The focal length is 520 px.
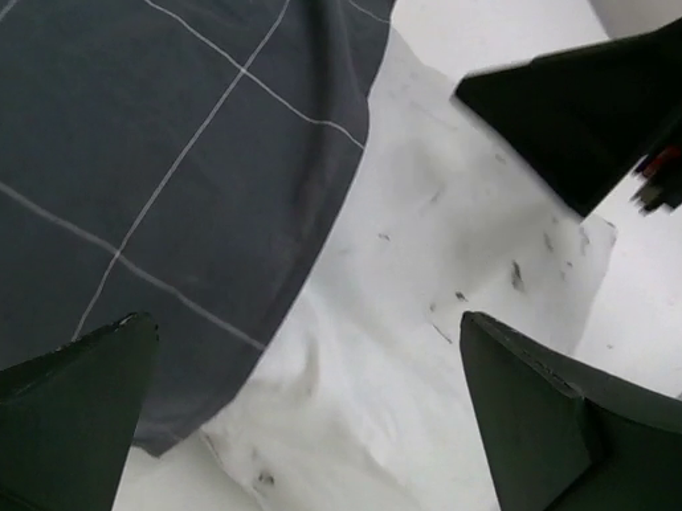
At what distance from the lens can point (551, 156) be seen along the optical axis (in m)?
0.203

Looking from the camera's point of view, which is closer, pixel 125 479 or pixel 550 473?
pixel 550 473

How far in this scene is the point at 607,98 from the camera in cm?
18.3

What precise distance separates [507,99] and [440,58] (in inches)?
13.62

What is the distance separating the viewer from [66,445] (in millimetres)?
98

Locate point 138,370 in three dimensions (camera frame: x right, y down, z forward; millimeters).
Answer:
(-55, 31, 136)

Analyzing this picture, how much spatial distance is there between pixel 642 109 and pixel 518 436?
13.0 centimetres

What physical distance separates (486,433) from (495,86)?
0.456 feet

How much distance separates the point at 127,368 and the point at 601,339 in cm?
51.1

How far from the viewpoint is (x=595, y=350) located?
1.698ft

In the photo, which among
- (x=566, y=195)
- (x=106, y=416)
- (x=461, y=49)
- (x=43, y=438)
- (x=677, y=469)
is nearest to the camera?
(x=677, y=469)

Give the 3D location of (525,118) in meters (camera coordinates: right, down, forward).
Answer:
(0.072, -0.054, 0.204)

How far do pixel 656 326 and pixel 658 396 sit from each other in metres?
0.557

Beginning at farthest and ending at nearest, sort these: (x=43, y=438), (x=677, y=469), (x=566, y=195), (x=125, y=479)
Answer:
(x=125, y=479) → (x=566, y=195) → (x=43, y=438) → (x=677, y=469)

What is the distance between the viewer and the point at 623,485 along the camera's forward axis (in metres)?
0.070

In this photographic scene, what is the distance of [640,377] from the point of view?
1.743 feet

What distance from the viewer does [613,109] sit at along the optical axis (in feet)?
0.599

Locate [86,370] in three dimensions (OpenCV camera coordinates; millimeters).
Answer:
(-54, 24, 106)

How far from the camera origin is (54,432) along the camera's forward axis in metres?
0.093

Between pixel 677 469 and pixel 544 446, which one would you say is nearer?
pixel 677 469

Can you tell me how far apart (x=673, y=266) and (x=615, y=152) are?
488mm

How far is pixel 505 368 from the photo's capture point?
0.114 metres

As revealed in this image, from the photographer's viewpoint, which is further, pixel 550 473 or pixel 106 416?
pixel 106 416
